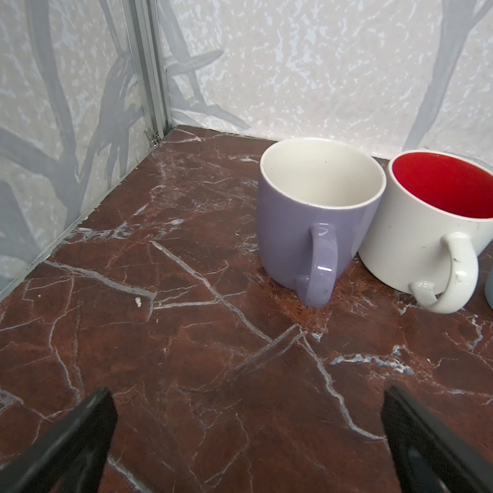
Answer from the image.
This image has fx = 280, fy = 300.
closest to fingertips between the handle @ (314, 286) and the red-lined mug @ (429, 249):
handle
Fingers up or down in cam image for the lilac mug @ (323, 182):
up
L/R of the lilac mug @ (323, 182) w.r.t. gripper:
right
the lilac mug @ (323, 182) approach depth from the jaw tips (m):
0.17
